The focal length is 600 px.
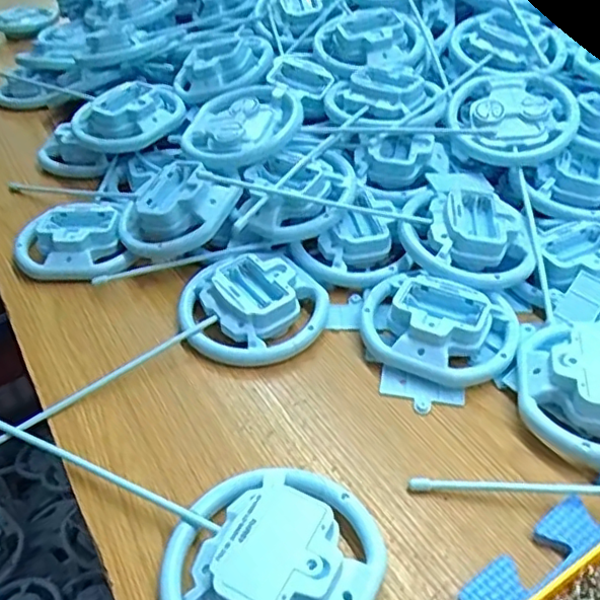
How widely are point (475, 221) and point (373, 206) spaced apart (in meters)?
0.08

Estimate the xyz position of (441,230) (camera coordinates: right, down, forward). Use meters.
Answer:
(0.106, -0.052, 0.448)

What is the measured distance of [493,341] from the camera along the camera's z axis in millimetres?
408

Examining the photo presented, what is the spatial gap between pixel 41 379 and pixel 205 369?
10.9 centimetres

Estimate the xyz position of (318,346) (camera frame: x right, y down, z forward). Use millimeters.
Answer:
(13, 32, 415)

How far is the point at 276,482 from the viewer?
310mm

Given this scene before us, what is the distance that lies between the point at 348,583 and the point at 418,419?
124 millimetres

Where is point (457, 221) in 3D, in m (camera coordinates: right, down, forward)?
(0.117, -0.058, 0.446)

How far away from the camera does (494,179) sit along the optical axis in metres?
0.57

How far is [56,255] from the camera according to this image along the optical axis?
475 millimetres

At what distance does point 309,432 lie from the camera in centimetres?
36.0

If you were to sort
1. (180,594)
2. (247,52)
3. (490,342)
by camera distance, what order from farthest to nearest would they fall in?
(247,52), (490,342), (180,594)

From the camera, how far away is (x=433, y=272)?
17.11 inches

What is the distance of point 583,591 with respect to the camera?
9.79 inches

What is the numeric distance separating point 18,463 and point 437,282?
0.86 m

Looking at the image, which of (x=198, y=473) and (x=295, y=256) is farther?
(x=295, y=256)

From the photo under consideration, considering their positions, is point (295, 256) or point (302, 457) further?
point (295, 256)

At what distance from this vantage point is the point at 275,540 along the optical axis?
0.894 feet

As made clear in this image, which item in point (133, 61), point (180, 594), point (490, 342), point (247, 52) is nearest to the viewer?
point (180, 594)

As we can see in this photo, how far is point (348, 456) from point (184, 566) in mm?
111

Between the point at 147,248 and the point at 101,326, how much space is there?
0.247ft

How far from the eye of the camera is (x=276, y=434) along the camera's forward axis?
357mm

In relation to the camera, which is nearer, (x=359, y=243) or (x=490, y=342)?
(x=490, y=342)
